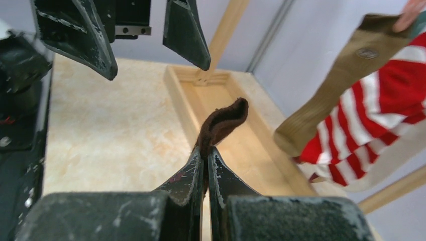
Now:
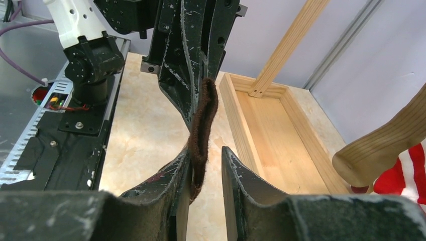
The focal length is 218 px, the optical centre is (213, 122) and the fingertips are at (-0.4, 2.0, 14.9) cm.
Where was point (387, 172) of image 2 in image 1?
[311, 141]
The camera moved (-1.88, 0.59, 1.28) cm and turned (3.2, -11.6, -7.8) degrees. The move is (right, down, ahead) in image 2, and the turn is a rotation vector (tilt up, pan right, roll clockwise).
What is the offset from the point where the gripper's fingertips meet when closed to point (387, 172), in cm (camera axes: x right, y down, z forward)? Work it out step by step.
In image 1: (311, 141)
Lens distortion: small, but the point shifts too little to triangulate reliably
Depth ≈ 26.4 cm
Right of the camera ≈ 21.4 cm
Down from the camera ≈ 6.2 cm
Offset = (right, down, depth) − fingertips = (21.4, 6.2, 26.4) − (-0.4, 2.0, 14.9) = (21.8, 4.2, 11.5) cm
Is that point where the fingertips would close? no
